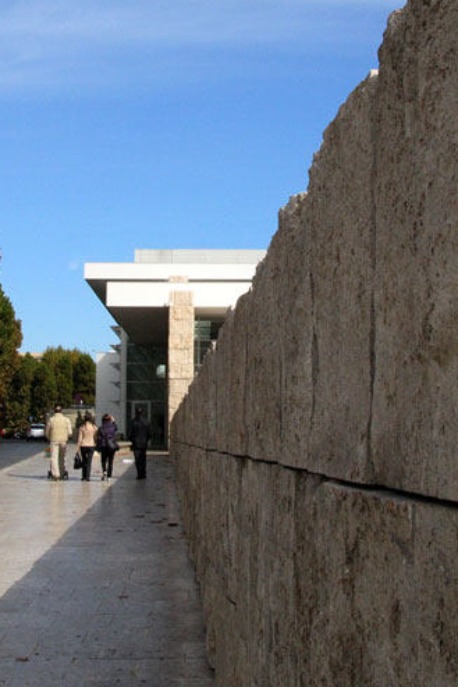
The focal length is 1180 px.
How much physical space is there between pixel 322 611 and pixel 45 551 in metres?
10.0

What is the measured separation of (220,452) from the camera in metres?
6.68

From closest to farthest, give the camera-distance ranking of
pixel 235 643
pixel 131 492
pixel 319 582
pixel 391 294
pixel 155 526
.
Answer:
pixel 391 294
pixel 319 582
pixel 235 643
pixel 155 526
pixel 131 492

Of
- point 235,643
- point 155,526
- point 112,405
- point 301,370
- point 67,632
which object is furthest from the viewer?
point 112,405

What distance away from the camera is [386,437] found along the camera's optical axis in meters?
2.15

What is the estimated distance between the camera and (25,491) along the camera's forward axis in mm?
21646

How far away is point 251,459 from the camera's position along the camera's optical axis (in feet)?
14.9

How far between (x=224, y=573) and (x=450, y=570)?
414 cm

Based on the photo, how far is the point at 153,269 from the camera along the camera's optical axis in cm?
4235

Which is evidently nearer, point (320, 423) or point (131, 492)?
point (320, 423)

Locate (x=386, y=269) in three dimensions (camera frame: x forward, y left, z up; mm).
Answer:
(2161, -289, 137)

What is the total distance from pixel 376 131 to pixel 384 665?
0.97m

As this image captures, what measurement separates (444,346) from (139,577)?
894 cm

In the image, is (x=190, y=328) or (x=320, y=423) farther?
(x=190, y=328)

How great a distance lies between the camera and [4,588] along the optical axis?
32.0 ft

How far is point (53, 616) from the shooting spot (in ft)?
27.9

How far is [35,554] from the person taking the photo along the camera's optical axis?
475 inches

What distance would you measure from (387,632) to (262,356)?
225 centimetres

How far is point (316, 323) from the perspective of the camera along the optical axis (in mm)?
2929

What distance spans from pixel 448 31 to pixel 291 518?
1.70 metres

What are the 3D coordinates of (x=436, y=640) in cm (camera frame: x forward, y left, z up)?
(175, -30, -42)

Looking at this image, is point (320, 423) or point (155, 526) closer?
point (320, 423)

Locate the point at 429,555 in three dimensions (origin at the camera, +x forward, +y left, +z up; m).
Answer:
(1.80, -0.30, -0.31)
